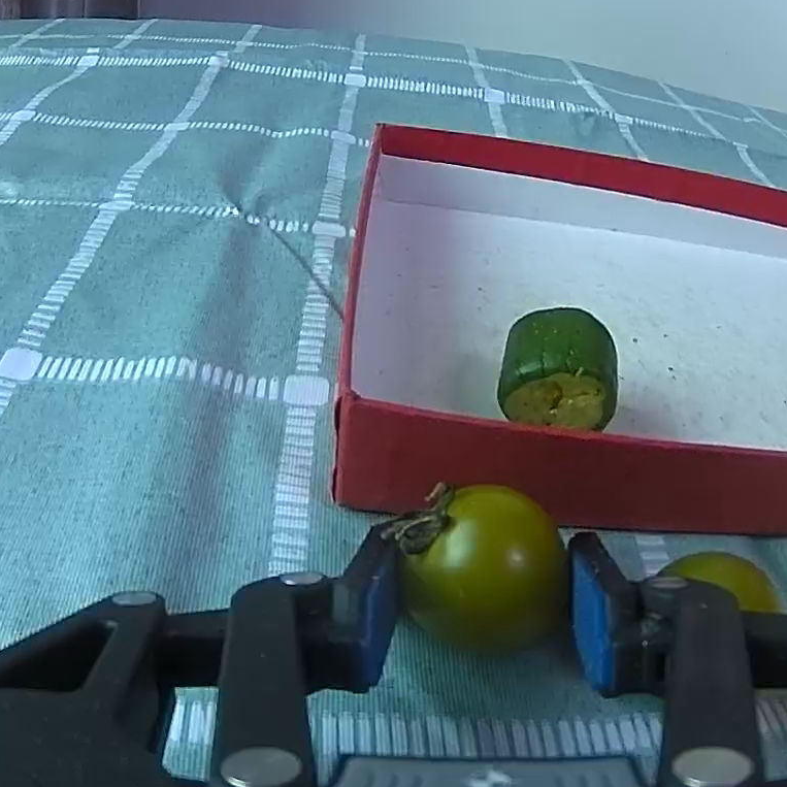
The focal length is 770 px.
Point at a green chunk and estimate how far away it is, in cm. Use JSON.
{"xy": [558, 375], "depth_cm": 19.9}
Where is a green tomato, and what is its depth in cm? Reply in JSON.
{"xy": [484, 557], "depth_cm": 13.5}
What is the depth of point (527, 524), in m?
0.140
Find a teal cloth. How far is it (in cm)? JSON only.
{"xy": [13, 287], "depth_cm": 22.4}
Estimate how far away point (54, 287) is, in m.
0.229
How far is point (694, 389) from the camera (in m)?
0.251
